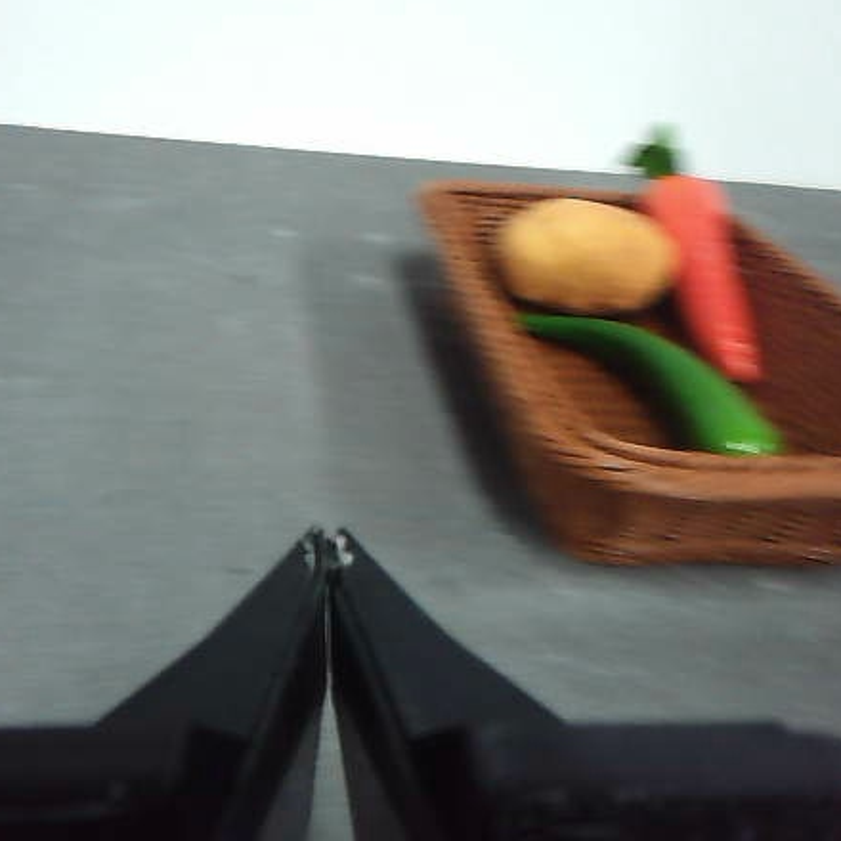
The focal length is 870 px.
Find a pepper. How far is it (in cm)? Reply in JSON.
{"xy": [669, 375], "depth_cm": 38.0}
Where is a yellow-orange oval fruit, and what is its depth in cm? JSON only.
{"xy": [585, 253], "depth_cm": 45.4}
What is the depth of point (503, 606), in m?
0.296
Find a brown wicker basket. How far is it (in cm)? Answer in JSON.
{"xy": [658, 499], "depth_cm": 28.0}
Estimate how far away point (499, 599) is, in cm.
30.0
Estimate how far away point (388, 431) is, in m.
0.381
